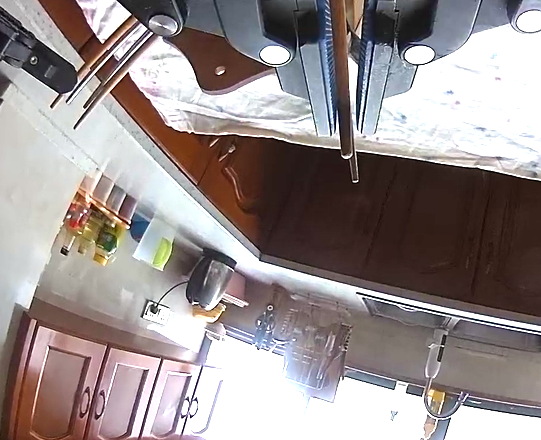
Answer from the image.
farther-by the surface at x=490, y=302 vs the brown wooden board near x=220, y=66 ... 72.8 centimeters.
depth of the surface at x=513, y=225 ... 100.9 centimeters.
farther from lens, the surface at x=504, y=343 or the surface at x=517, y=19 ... The surface at x=504, y=343.
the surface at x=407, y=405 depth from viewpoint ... 143.6 centimeters.
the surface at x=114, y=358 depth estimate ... 107.0 centimeters.
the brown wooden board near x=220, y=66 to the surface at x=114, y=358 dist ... 112.8 centimeters.
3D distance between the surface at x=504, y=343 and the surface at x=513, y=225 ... 58.3 centimeters.
